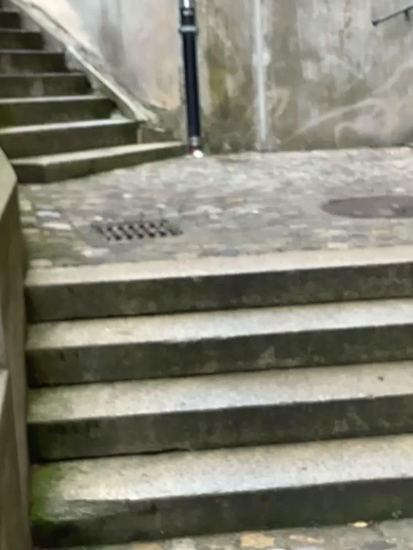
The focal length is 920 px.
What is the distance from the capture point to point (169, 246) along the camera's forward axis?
4.00 meters

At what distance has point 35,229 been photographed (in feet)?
14.3

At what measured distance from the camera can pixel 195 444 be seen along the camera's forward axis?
117 inches

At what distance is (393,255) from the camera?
3726mm

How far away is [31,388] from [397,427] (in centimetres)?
125

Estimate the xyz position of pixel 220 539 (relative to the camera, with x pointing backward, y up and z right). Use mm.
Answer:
(-2717, -785, 43)

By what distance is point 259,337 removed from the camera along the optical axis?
11.0ft

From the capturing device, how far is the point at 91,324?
134 inches

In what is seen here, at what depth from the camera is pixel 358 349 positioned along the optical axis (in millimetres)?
3327

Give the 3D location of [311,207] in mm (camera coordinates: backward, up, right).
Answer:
(-4525, 329, 514)

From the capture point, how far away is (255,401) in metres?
3.13

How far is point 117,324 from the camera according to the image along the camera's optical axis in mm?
3399

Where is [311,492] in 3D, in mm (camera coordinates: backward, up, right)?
(-2829, -672, 324)
